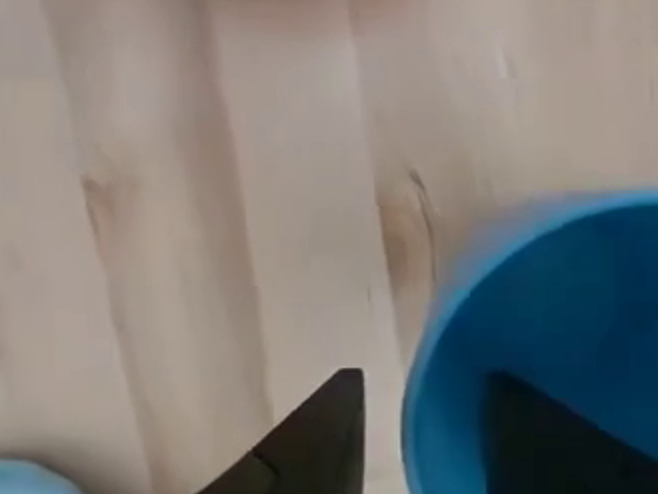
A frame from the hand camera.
Find the distance between the spot at pixel (289, 301) and the camera.
Answer:
Around 20.9 cm.
Report the depth value at the spot at pixel (649, 69).
Answer:
Around 18.4 cm.
Depth of the spot at pixel (109, 157) from the viewer?
Answer:
Around 20.9 cm.
